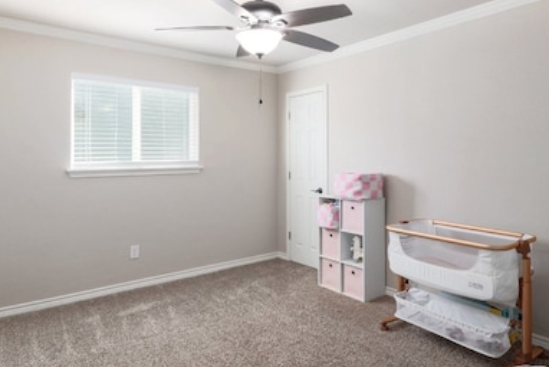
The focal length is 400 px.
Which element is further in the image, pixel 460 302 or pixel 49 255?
pixel 49 255

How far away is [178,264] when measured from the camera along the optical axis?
4416 mm

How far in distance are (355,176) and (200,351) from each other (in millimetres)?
1909

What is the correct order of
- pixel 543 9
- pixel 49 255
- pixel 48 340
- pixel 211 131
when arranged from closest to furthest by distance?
pixel 543 9 → pixel 48 340 → pixel 49 255 → pixel 211 131

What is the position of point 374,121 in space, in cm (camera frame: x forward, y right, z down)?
(384, 99, -61)

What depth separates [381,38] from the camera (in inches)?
144

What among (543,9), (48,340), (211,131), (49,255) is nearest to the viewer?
(543,9)

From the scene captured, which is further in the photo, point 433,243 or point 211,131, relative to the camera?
point 211,131

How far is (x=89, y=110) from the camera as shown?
389 centimetres

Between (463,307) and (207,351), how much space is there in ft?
5.78

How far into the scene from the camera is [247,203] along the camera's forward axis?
16.1ft

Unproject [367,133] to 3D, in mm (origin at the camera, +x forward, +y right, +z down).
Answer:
(3924, 937, -509)

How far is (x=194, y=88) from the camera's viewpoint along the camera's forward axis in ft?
14.6

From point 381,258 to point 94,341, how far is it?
2433 mm

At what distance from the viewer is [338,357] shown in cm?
266

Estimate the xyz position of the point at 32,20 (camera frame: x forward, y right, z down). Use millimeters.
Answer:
(3461, -2005, -1368)

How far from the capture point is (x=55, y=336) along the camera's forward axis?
3152 millimetres

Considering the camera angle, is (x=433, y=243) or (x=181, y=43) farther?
(x=181, y=43)

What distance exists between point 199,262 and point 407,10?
129 inches

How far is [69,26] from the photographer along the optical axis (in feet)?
11.7

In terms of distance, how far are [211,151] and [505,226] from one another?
3.03m

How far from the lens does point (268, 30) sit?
2.36 meters

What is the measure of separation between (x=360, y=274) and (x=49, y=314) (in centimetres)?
265
